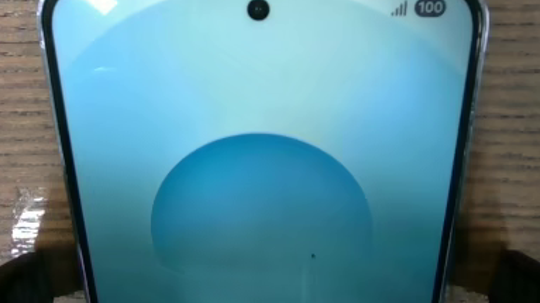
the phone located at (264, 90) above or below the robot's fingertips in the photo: above
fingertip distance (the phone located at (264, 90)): 4 cm
